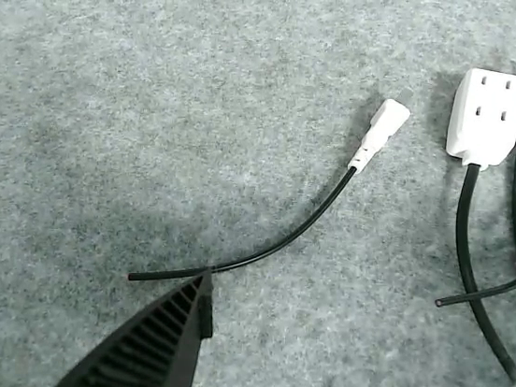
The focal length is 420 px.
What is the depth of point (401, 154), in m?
0.226
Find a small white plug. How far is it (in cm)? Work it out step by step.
Position in the image: (392, 114)
Edge pixels: (353, 166), (400, 103)
Size in the image = √((400 - 353)² + (166 - 103)²) = 79 px
Physical size ≈ 3.9 cm
Distance from the camera = focal length × physical size / size in the image = 420 × 3.9 / 79 = 20.7 cm
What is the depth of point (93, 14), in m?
0.253
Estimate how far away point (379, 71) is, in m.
0.247
